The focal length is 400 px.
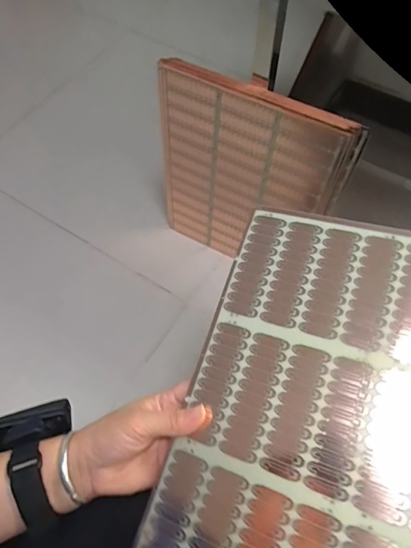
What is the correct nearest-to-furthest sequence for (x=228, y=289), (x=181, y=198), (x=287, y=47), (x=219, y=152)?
(x=228, y=289) < (x=219, y=152) < (x=181, y=198) < (x=287, y=47)

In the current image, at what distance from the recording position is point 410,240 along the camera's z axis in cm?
34.0

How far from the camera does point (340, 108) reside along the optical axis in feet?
3.784

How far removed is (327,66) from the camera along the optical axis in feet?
3.596

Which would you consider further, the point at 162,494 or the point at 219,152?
the point at 219,152

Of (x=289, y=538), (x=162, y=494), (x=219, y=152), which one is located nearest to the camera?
(x=289, y=538)

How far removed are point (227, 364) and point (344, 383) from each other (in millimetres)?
95

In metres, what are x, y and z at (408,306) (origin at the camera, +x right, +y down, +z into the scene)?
(0.163, 0.026, 0.321)

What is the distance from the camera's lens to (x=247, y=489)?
0.988 ft

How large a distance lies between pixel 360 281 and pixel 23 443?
0.315 meters

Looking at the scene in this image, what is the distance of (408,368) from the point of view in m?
0.305

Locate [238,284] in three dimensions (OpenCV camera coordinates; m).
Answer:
(0.030, 0.009, 0.367)

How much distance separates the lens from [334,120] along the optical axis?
61.4 centimetres

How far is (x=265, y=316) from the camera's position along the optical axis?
347 millimetres

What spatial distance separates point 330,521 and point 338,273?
188 millimetres

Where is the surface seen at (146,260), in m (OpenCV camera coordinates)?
(-0.161, -0.037, 1.099)

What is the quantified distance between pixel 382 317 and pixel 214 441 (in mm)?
169

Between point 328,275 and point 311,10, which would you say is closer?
point 328,275

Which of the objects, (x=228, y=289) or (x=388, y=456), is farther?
(x=228, y=289)

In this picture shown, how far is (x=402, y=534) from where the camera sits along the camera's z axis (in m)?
0.266

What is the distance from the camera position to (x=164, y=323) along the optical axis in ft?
3.303

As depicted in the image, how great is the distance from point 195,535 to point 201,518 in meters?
0.012

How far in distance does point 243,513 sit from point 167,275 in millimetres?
834
